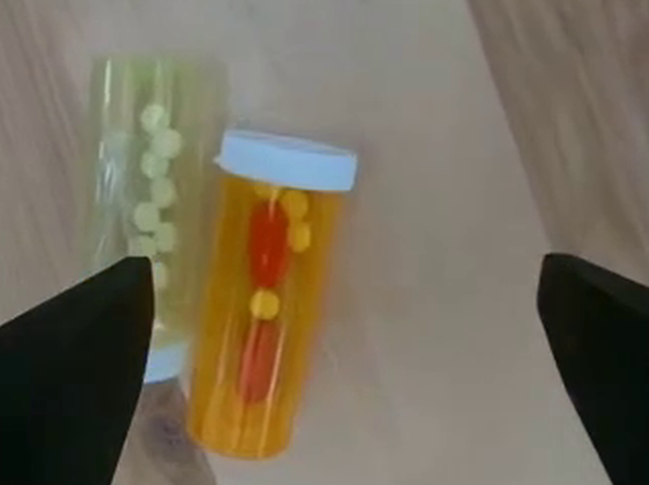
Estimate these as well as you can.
depth to the ribbed white cap at [286, 162] (m): 0.119
the ribbed white cap at [286, 162] offset left or right of the jaws (m): 0.012 left
Up/down to aim the gripper at the ribbed white cap at [286, 162] (camera frame): up
